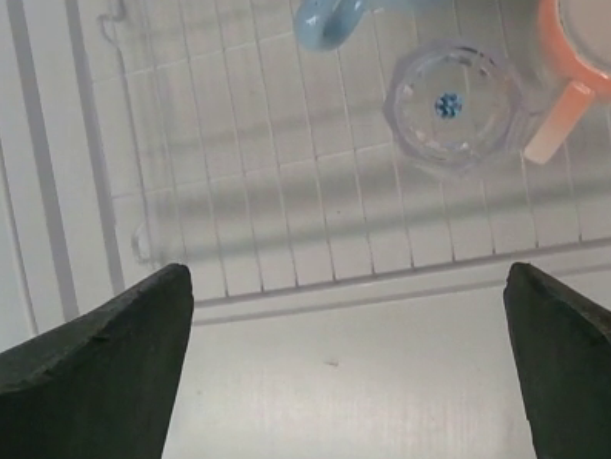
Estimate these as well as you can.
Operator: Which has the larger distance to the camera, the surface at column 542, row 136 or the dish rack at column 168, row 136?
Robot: dish rack at column 168, row 136
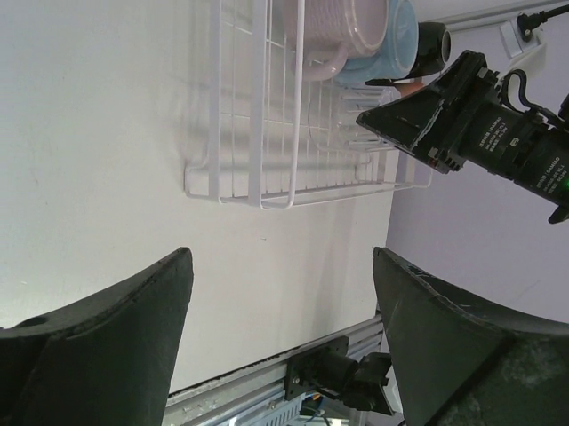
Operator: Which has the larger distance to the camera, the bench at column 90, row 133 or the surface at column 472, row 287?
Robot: surface at column 472, row 287
